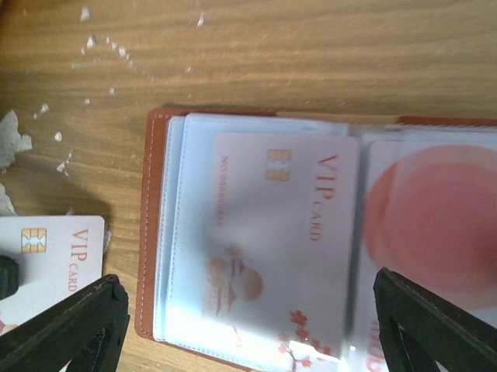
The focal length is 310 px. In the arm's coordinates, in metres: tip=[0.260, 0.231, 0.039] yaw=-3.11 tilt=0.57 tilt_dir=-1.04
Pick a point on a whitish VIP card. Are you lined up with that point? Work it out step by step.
Whitish VIP card: pixel (280, 228)
Where the gripper would land: (266, 275)
Gap right in the image ~ 0.006 m
Gap up in the image ~ 0.018 m
Image right, in the arm's axes = (cos(yaw), sin(yaw)) = (cos(-3.11), sin(-3.11)) = (-1.000, -0.032)
Image up, in the arm's axes = (-sin(yaw), cos(yaw)) = (0.032, -1.000)
Move = gap right * image right + gap up * image up = 0.006 * (-1.000, -0.032) + 0.018 * (0.032, -1.000) = (-0.005, -0.018) m
Target = tip + move = (0.260, 0.231) + (-0.005, -0.018) = (0.255, 0.213) m
Length of the move = sqrt((-0.005)**2 + (-0.018)**2) = 0.019 m
Lined up (within 0.02 m)? 0.019 < 0.02, so yes
